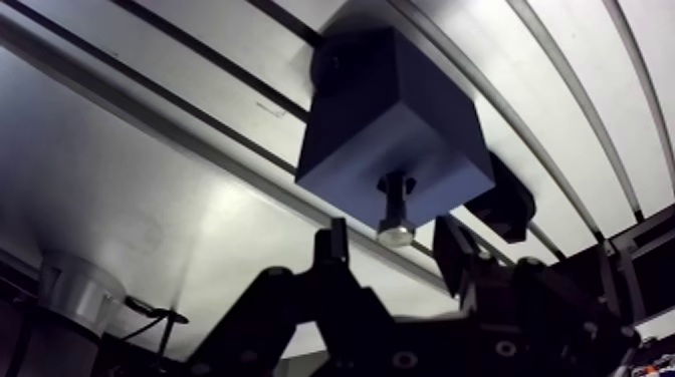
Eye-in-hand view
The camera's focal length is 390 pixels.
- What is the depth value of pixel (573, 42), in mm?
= 181
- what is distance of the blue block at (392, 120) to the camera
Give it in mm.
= 161
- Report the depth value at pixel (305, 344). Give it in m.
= 0.622
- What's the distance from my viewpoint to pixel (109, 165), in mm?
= 296
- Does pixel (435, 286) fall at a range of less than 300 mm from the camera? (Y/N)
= N
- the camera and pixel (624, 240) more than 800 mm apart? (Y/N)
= Y
